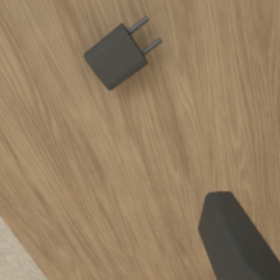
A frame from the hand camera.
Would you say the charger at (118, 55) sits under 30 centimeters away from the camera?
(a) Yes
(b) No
(a) Yes
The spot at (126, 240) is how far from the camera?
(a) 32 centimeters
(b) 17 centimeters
(a) 32 centimeters
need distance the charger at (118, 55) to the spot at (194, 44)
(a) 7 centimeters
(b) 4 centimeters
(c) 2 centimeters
(a) 7 centimeters
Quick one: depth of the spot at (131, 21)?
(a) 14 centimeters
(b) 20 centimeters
(b) 20 centimeters
